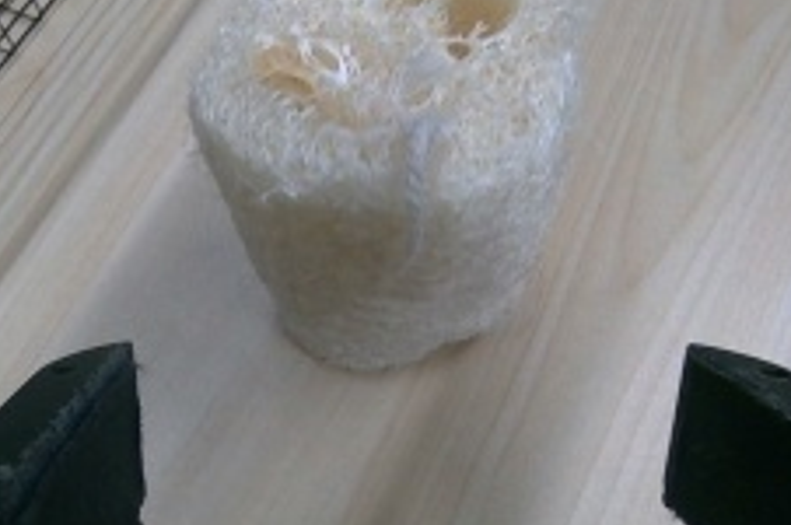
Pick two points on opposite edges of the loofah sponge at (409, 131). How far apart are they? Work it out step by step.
Actual span ≈ 5.6 cm
Edge pixels: (233, 211), (574, 57)
Apparent span = √((574 − 233)² + (211 − 57)²) = 374 px
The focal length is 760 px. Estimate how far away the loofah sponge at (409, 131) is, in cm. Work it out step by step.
Depth = focal length × actual span ÷ apparent span = 760 × 5.6 ÷ 374 = 11.4 cm
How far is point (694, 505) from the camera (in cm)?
9.4
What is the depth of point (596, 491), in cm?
17.2
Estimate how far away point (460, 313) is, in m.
0.151
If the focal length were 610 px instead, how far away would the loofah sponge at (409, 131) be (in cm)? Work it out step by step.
Depth = focal length × actual span ÷ apparent span = 610 × 5.6 ÷ 374 = 9.1 cm
